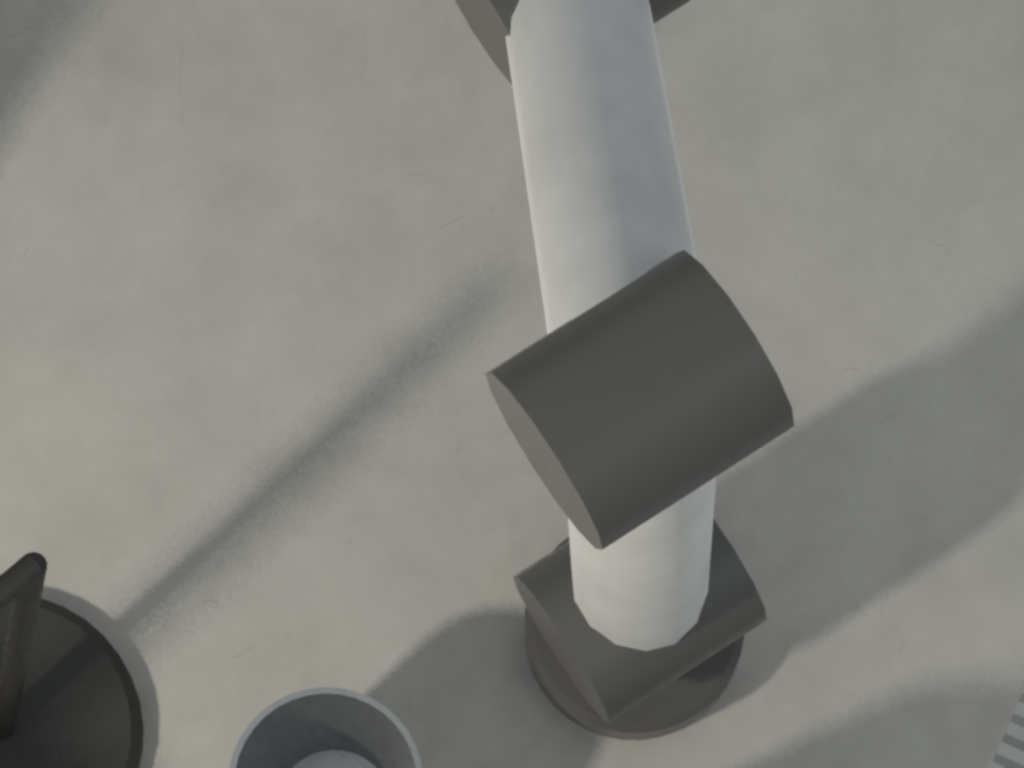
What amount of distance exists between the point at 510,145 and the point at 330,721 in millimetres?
320

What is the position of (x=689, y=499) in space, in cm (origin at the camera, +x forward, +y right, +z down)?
(161.6, 7.1, 4.6)

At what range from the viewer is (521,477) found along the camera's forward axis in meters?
2.020

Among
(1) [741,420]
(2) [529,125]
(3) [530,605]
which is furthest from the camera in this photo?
(3) [530,605]

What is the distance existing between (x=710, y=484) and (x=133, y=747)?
0.446 meters

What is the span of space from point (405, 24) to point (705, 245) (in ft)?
0.632

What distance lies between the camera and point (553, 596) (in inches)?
73.42

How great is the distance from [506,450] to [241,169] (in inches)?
7.83

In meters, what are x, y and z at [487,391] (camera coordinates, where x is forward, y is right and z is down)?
(2.030, -0.012, 0.004)

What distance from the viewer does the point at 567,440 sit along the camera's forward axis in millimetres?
1517

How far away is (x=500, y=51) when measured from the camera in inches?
69.24

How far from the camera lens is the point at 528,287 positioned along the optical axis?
80.38 inches

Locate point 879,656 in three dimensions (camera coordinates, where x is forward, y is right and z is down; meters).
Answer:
(2.001, 0.182, 0.135)

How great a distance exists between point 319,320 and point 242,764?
256mm

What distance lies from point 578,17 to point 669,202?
114 millimetres

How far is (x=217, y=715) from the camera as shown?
78.49 inches

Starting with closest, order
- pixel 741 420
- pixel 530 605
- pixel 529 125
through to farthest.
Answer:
pixel 741 420 → pixel 529 125 → pixel 530 605

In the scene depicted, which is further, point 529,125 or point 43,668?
point 43,668

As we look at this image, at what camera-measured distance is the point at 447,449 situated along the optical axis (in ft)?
6.638

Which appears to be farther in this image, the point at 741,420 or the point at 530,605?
the point at 530,605

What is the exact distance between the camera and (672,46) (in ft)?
6.791

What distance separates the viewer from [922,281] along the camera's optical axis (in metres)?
2.043

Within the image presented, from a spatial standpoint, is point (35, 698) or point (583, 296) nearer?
point (583, 296)
